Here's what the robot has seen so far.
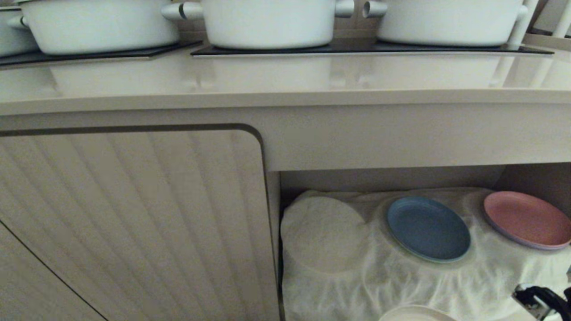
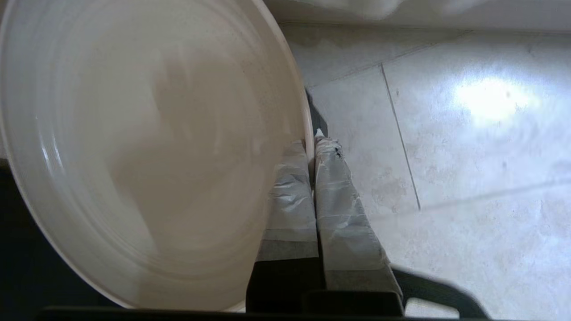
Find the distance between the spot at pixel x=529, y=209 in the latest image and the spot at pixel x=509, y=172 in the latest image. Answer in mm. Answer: 88
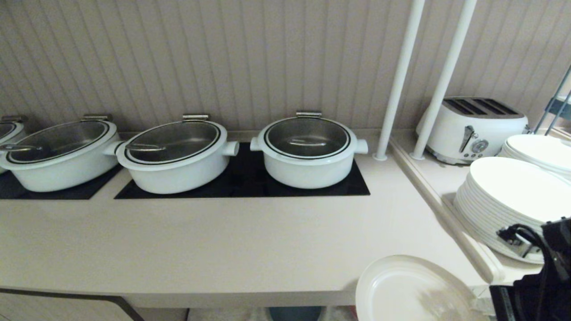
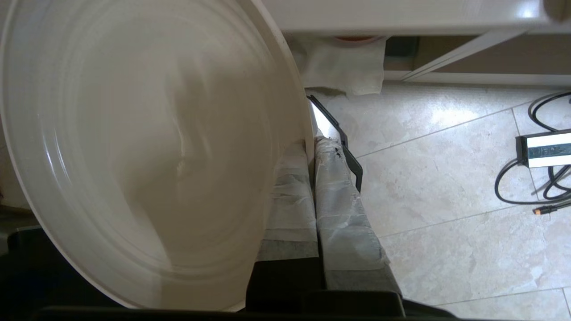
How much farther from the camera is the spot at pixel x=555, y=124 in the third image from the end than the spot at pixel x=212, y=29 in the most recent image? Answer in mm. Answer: 379
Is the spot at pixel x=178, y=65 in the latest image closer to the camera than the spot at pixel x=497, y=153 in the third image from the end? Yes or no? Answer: yes
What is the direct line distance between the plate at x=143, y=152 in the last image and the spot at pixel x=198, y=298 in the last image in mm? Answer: 102
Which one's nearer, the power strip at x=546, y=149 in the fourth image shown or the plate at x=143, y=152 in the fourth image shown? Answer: plate
